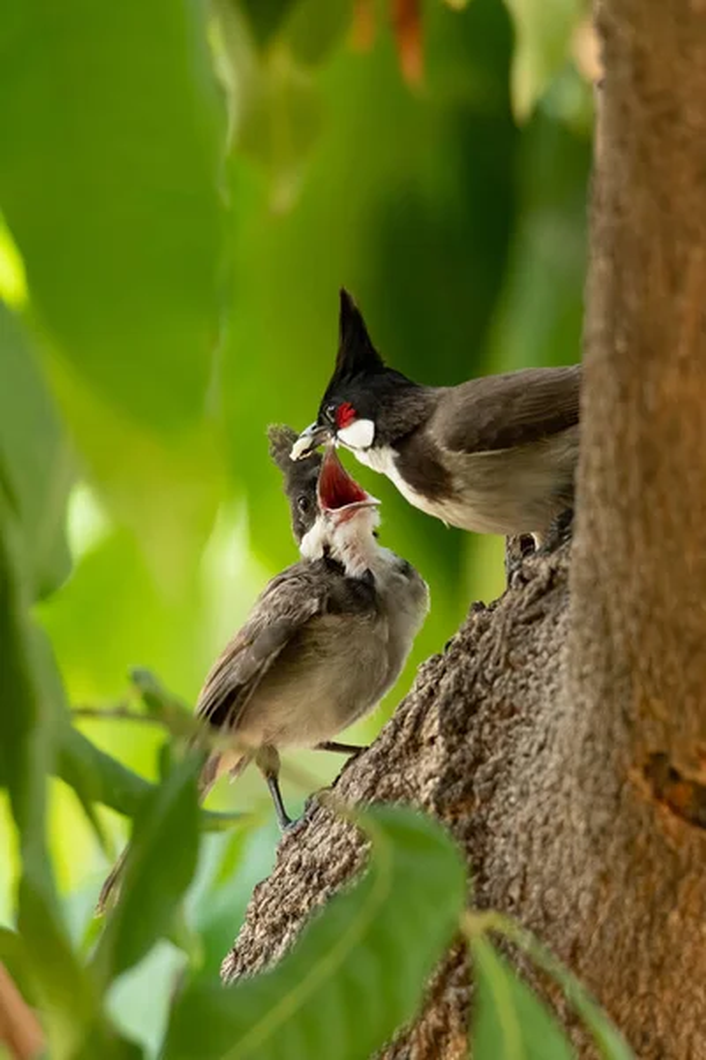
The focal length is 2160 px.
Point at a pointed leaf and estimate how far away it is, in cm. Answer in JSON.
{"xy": [341, 960], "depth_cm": 64.4}
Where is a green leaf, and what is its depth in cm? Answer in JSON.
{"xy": [154, 871], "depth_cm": 63.1}
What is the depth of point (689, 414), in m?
0.700
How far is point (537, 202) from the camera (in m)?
0.912
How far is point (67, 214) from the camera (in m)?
0.594
